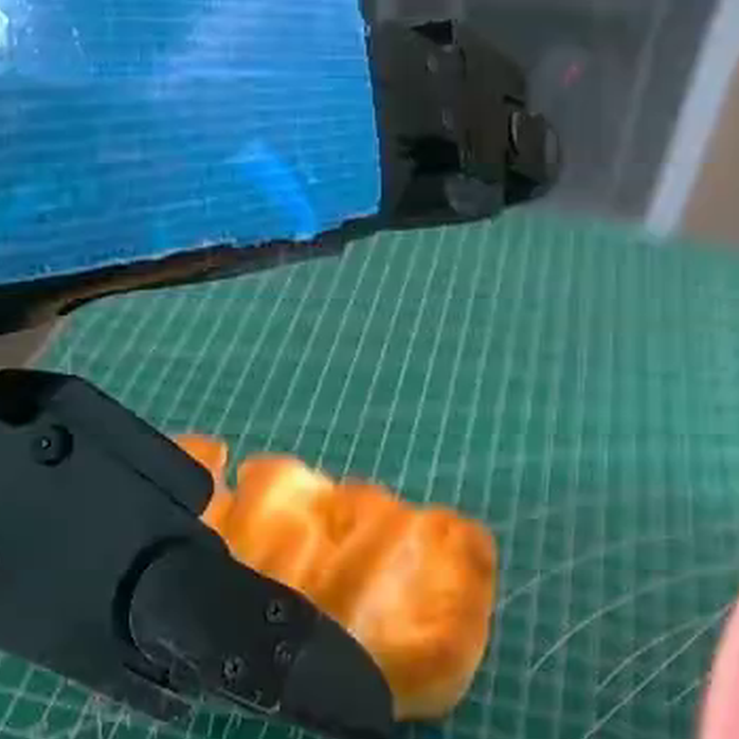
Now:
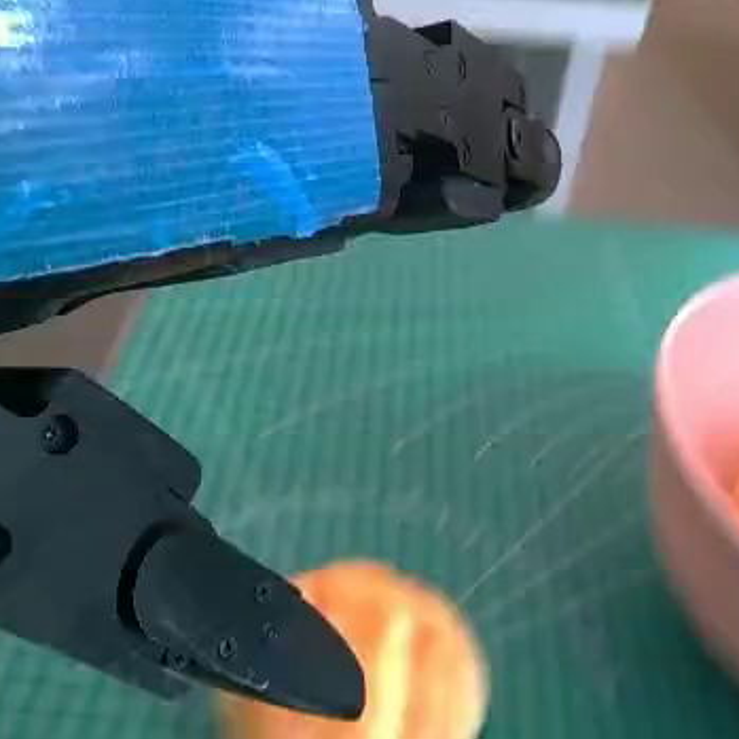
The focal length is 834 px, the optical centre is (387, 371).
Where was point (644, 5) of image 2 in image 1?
out of view
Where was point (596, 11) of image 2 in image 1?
out of view
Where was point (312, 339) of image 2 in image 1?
[263, 406]
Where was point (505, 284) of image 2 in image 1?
[555, 335]
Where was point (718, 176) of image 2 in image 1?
out of view
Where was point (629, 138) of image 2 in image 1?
out of view
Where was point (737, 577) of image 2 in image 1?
out of view
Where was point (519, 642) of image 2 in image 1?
out of view
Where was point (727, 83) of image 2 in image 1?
out of view
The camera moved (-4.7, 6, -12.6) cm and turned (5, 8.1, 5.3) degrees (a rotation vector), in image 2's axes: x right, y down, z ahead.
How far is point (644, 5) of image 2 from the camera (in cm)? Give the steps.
Same point in image 1: out of view, so can't triangulate
Estimated depth: about 97.6 cm
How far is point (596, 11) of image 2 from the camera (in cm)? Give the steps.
Same point in image 1: out of view, so can't triangulate
Estimated depth: about 97.7 cm
